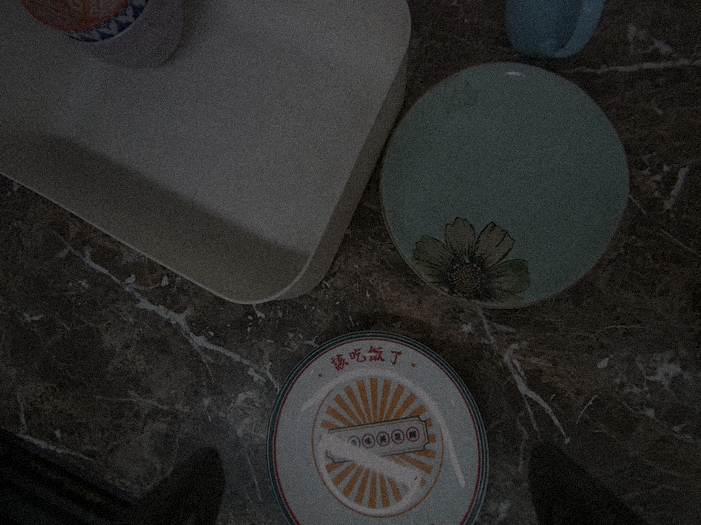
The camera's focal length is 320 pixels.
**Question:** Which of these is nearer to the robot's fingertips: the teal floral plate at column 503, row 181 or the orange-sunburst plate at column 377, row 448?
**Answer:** The orange-sunburst plate.

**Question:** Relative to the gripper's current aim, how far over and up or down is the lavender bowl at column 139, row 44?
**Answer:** Left by 21.4 centimetres / up by 13.9 centimetres.

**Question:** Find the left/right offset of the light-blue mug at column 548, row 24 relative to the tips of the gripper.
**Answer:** Right by 13.8 centimetres.

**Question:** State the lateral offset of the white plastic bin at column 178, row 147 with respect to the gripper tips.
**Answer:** Left by 20.2 centimetres.

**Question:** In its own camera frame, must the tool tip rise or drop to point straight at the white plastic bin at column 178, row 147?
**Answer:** Up.

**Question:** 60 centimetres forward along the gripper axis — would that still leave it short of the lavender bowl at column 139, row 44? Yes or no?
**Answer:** No.

